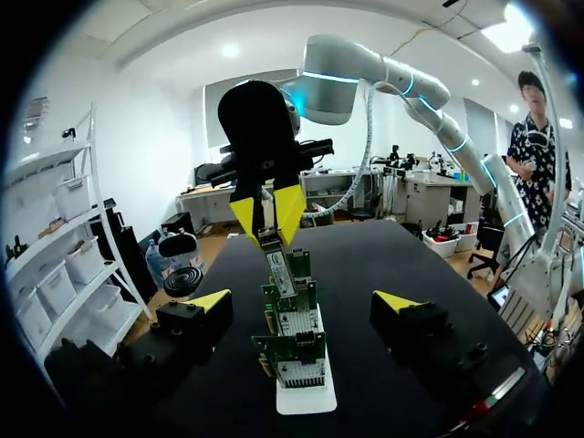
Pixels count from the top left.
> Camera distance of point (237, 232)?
Close to 111 inches.
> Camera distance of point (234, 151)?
Close to 8 inches.
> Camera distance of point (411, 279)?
Close to 16 inches.
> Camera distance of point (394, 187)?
Close to 87 inches.
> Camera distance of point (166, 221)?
Close to 83 inches.
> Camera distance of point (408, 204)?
Close to 78 inches.
